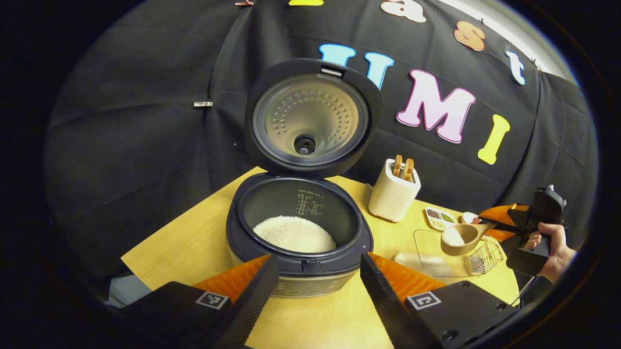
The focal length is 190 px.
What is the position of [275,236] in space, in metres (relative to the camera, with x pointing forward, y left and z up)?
(0.337, 0.068, -0.135)

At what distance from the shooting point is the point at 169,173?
2.203 feet

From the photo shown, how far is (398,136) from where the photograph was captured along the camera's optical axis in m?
0.75

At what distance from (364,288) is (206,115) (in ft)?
3.28

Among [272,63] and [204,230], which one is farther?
[272,63]

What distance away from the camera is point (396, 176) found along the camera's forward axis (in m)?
0.55

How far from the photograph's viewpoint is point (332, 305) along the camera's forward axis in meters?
0.26

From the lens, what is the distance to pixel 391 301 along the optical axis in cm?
7.0

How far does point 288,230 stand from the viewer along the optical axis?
1.212 feet

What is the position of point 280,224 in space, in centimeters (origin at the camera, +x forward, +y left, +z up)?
(38.0, 6.5, -12.2)

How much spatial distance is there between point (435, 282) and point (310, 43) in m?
0.96

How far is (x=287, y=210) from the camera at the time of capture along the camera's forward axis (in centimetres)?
41.1

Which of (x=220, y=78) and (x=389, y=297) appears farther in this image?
(x=220, y=78)

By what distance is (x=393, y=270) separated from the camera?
10.3 cm

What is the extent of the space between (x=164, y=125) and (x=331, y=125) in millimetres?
708

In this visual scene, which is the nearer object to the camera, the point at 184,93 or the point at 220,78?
the point at 184,93

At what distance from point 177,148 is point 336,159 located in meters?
0.74
